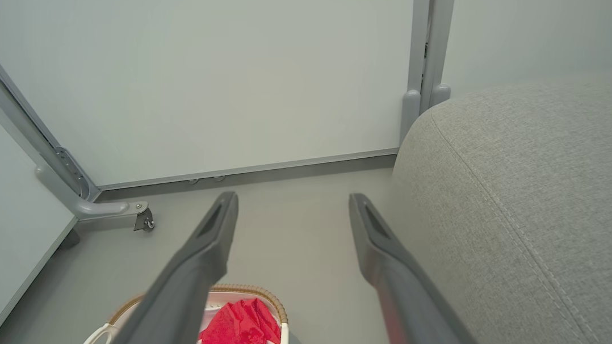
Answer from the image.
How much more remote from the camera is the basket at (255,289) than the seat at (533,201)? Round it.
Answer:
Around 16 cm.
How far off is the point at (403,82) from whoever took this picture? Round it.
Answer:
Around 65 cm.
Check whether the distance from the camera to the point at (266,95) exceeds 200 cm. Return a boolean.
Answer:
False
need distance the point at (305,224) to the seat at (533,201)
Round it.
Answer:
Around 50 cm.
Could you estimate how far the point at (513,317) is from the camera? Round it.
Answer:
Around 22 cm.
